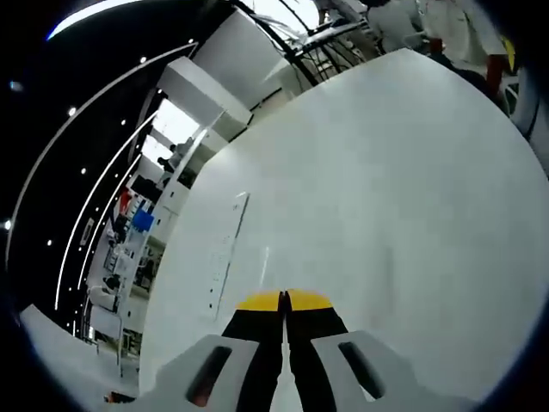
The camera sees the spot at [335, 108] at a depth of 0.388 meters.
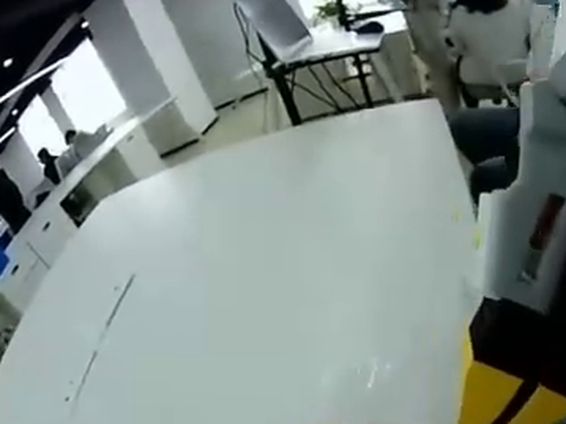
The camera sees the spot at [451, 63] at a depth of 1.980 meters.
